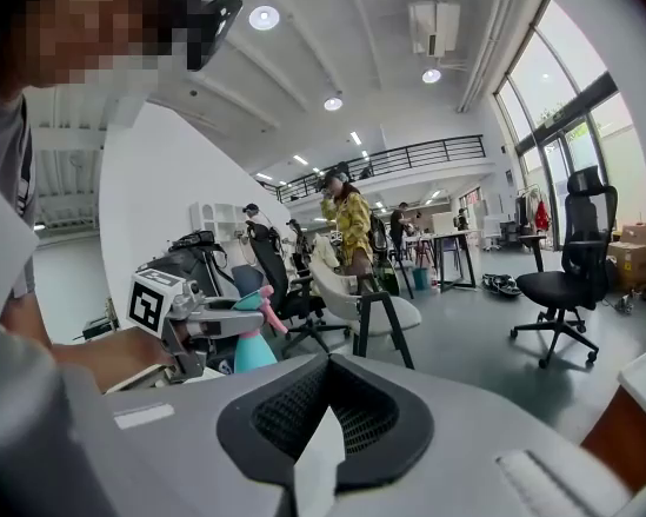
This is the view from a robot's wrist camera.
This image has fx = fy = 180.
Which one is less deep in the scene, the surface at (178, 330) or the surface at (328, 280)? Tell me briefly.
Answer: Should be the surface at (178, 330).
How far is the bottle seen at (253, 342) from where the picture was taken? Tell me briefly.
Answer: The camera is 0.23 m from the bottle seen at (253, 342).
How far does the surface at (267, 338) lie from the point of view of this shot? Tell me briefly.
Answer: 1.79 m.
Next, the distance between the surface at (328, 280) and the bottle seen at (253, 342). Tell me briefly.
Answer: About 0.75 m, straight-line.
